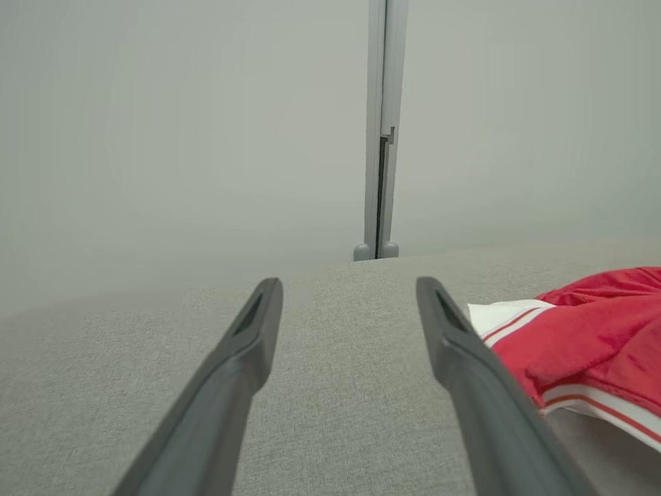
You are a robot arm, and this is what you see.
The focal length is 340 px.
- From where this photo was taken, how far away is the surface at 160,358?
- 31.3 centimeters
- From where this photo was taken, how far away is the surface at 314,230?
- 78.4 centimeters
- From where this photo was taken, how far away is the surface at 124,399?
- 27.2 centimeters
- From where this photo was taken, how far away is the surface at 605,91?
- 72.4 centimeters
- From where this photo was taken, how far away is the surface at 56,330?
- 37.5 centimeters
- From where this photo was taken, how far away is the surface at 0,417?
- 26.7 centimeters
